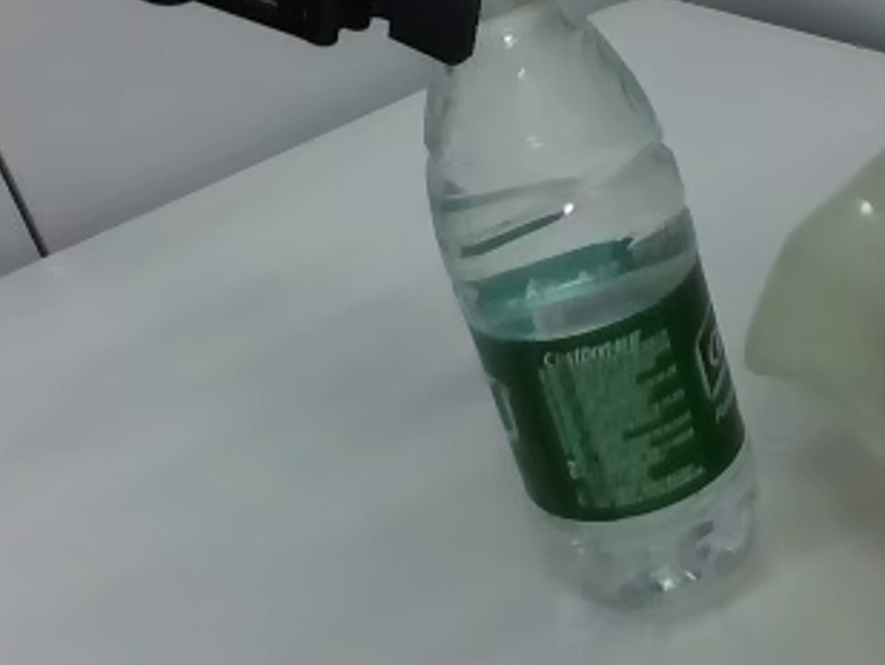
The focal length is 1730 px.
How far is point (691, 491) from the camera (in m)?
0.42
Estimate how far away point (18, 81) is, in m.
0.81
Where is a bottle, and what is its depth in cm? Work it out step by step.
Position in the image: (562, 225)
Edge pixels: (453, 282), (687, 216)
Size in pixels = sqrt((687 - 453)**2 + (282 - 216)**2) = 243 px
True size ~ 5.7 cm
Depth = focal length * true size / size in pixels = 1730 * 5.7 / 243 = 40.6 cm
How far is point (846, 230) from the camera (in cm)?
49.1
